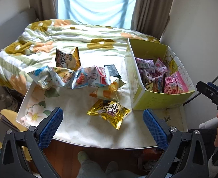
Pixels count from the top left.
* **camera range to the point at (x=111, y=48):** 0.843 m.
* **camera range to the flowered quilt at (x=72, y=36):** 0.889 m.
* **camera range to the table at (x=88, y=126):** 0.295 m.
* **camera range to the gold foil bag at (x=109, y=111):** 0.279 m.
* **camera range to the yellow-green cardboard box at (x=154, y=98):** 0.279 m.
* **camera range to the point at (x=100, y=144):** 0.265 m.
